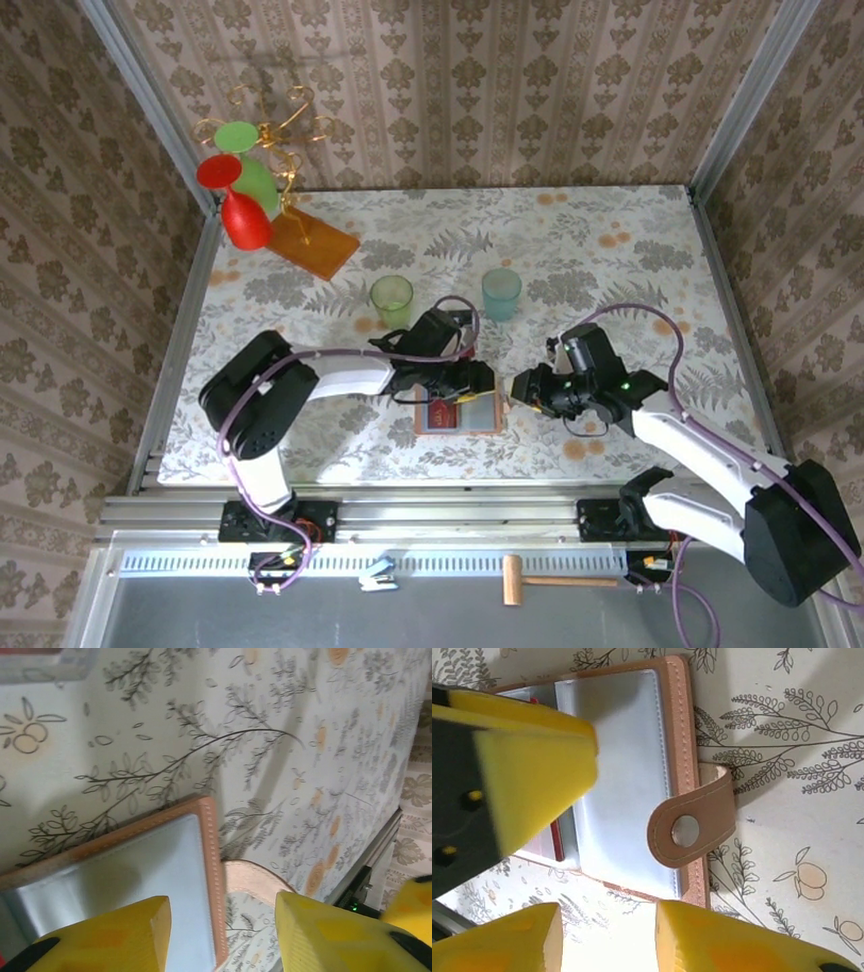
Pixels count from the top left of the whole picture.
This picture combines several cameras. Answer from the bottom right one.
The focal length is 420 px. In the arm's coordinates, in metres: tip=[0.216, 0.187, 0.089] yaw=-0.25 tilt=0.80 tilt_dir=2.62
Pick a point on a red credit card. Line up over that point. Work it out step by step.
Red credit card: at (558, 843)
Where the gripper would land: (763, 822)
Offset right in the image ≈ -0.100 m
Offset up in the image ≈ -0.035 m
Image right, in the arm's axes = (cos(yaw), sin(yaw)) = (cos(-0.25), sin(-0.25)) = (0.969, -0.247)
Image up, in the arm's axes = (-sin(yaw), cos(yaw)) = (0.247, 0.969)
Move = offset right * image right + offset up * image up = -0.100 * (0.969, -0.247) + (-0.035) * (0.247, 0.969) = (-0.106, -0.009) m
New position = tip + move = (0.216, 0.187) + (-0.106, -0.009) = (0.110, 0.178) m
Distance to move = sqrt((-0.106)^2 + (-0.009)^2) = 0.106 m
Lined up already (within 0.02 m)? 0.106 >= 0.02, so no
